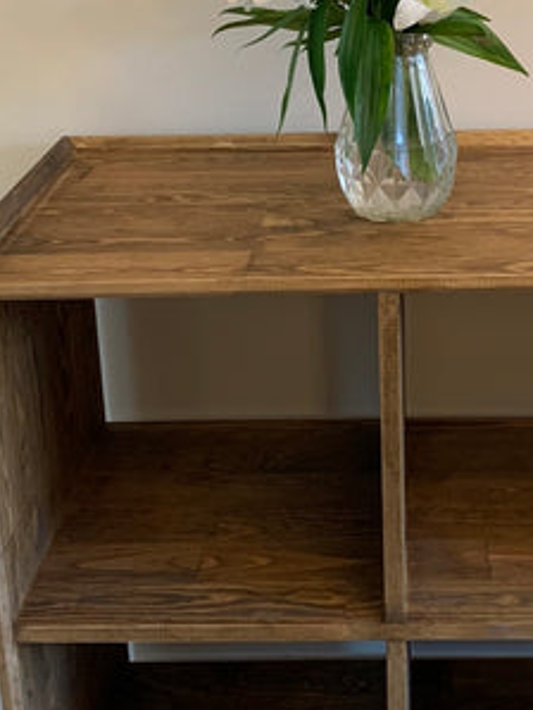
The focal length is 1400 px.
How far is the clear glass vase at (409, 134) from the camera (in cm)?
141.4
